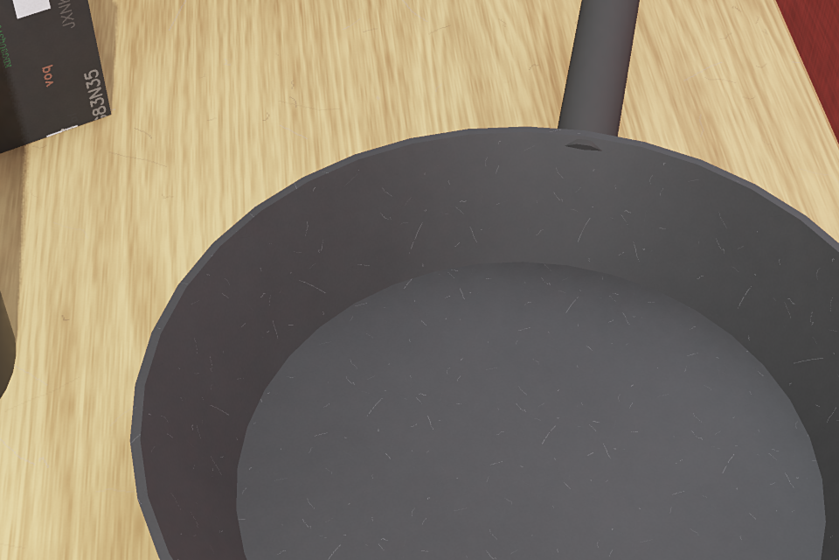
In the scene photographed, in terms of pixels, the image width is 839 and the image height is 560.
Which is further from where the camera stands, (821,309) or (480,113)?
(480,113)

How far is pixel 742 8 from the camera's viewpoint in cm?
64.4

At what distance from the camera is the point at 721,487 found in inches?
18.40

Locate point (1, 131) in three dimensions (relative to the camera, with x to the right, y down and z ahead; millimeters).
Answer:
(-162, -57, 574)

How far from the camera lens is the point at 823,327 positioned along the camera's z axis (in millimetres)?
483

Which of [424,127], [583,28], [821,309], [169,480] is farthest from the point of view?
[424,127]

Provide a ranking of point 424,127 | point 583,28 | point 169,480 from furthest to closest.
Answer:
point 424,127
point 583,28
point 169,480

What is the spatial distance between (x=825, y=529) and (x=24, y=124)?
334 mm

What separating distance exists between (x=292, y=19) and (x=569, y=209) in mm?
179

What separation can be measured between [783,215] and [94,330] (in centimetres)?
24.0

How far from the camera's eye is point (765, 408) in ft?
1.60

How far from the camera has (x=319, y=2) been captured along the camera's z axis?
648 millimetres

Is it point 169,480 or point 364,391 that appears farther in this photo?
point 364,391

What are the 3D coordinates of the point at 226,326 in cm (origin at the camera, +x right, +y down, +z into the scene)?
(-6.3, 1.5, 48.4)

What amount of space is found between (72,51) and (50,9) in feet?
0.07

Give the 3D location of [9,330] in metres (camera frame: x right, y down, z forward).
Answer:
(-0.140, 0.017, 0.503)

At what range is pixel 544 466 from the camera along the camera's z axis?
1.552 feet

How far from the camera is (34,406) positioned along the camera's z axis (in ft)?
1.63

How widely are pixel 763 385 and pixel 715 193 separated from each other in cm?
6.7

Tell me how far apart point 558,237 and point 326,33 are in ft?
0.53

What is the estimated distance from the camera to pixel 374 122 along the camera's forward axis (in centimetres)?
59.3

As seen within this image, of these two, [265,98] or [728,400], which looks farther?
[265,98]

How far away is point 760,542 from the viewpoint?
45.3cm
